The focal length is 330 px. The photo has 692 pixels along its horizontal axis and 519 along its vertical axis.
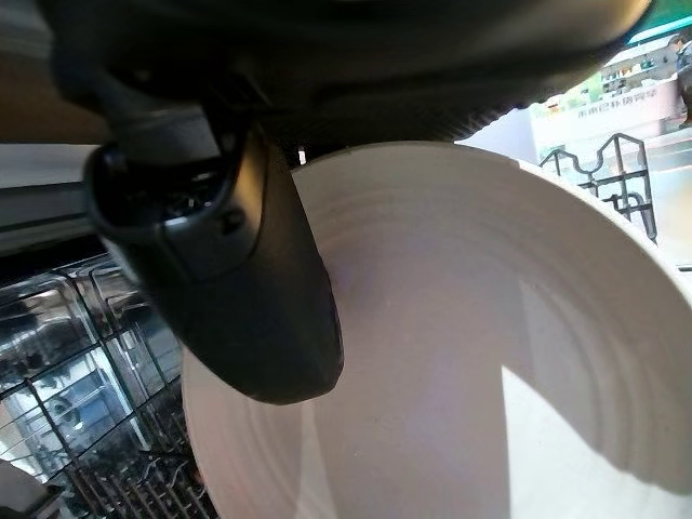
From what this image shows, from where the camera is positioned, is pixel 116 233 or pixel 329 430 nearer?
pixel 116 233

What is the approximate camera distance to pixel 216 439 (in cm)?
15.5

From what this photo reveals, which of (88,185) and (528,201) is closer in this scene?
(88,185)

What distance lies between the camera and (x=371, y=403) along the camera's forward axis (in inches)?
4.95

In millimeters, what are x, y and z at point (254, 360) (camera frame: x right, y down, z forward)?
(-18, 18, 66)

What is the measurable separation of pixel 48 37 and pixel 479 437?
15.8 centimetres

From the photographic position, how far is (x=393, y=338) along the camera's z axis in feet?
0.39

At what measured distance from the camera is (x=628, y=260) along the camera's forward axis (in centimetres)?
10.1

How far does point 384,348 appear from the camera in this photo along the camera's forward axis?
0.12 meters

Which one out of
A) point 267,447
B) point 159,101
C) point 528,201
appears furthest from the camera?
point 267,447

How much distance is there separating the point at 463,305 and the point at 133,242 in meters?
0.10

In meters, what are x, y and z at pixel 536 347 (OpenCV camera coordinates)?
(0.073, 0.030, 0.126)

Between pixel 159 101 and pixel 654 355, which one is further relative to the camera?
pixel 654 355

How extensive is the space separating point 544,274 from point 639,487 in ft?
0.28

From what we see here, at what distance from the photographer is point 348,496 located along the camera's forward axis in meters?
0.14

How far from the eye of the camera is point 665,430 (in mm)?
110

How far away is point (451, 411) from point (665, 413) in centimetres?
7.1

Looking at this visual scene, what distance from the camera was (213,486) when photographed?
16.1 cm

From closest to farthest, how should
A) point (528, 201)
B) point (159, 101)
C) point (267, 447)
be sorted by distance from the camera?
point (159, 101) < point (528, 201) < point (267, 447)

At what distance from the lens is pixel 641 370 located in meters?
0.11

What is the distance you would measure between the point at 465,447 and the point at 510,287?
66 mm

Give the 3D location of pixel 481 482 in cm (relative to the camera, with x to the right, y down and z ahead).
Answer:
(5.6, 8.8, 13.4)

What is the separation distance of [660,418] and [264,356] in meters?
0.14
